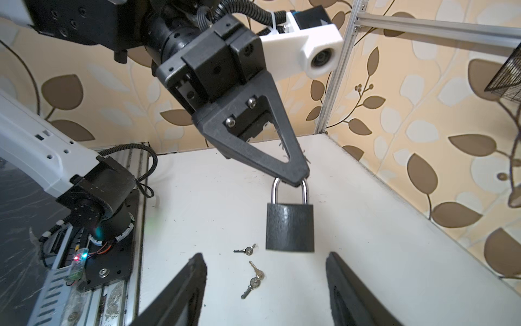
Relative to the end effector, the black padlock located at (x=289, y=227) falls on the right.
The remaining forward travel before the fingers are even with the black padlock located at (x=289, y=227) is 24 millimetres.
